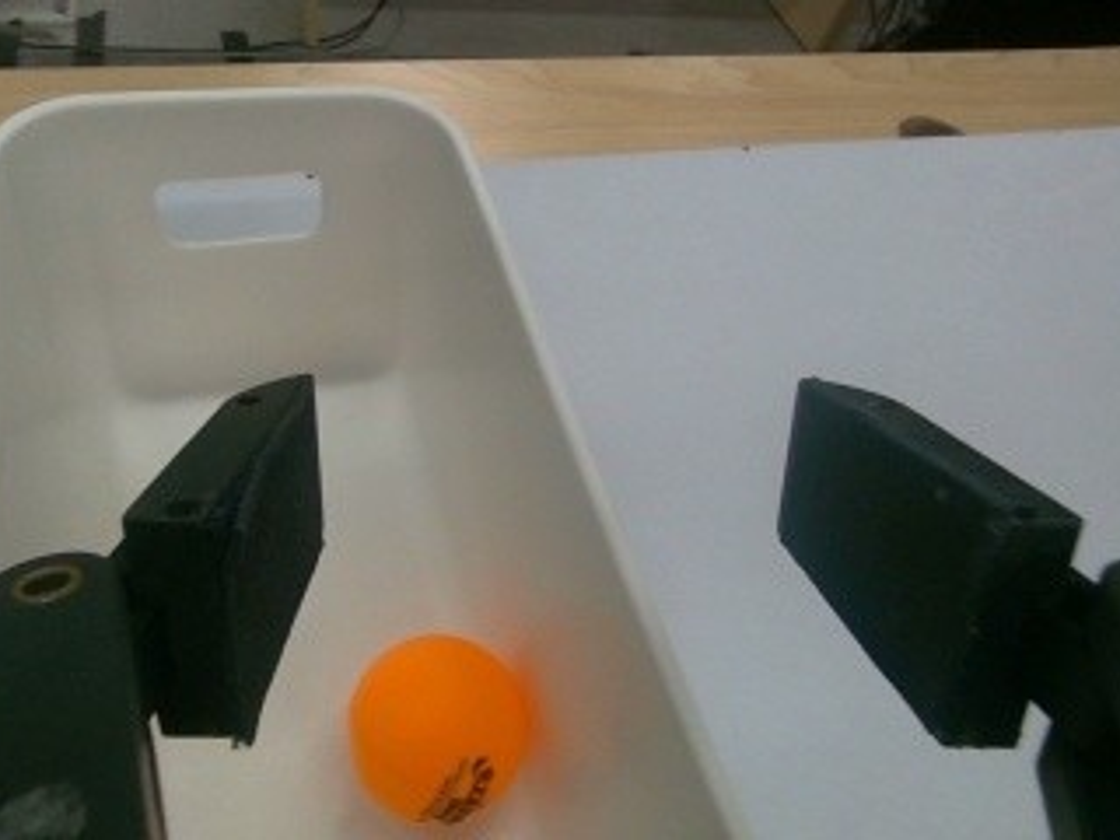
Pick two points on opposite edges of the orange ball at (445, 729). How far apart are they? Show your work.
Physical size: about 3.8 cm
Edge pixels: (351, 729), (526, 729)
Size in pixels = 526 - 351 = 175 px
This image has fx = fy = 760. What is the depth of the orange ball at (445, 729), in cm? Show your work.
Depth = focal length * physical size / size in pixels = 760 * 3.8 / 175 = 16.5 cm
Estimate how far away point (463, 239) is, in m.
0.17
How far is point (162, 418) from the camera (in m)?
0.23
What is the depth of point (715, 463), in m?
0.26
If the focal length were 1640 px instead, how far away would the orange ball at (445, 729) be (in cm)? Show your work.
Depth = focal length * physical size / size in pixels = 1640 * 3.8 / 175 = 35.6 cm
